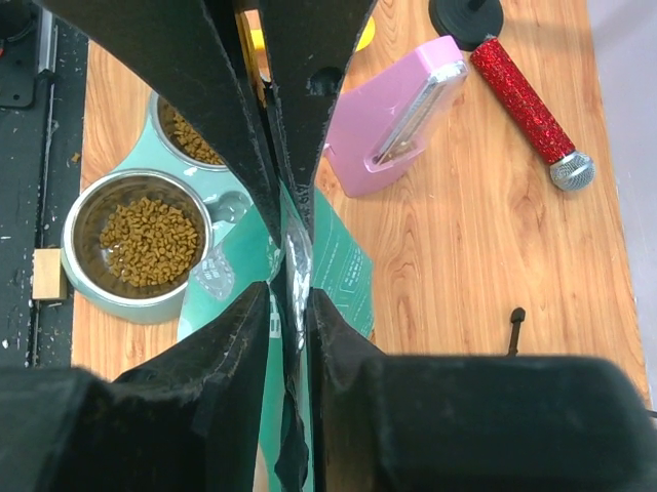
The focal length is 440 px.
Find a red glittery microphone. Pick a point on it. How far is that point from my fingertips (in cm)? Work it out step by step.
Where the fingertips would meet: at (285, 297), depth ≈ 14.9 cm
Red glittery microphone: at (572, 166), depth ≈ 56.1 cm
Forward = object depth - fingertip depth = 56.1 - 14.9 = 41.2 cm
Right of the fingertips ≈ 35.1 cm
Down from the fingertips ≈ -11.7 cm
Straight-line distance = sqrt(forward^2 + right^2 + down^2) = sqrt(41.2^2 + 35.1^2 + (-11.7)^2) = 55.4 cm
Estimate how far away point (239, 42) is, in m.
0.079
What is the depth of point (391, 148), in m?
0.453
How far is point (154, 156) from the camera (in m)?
0.435
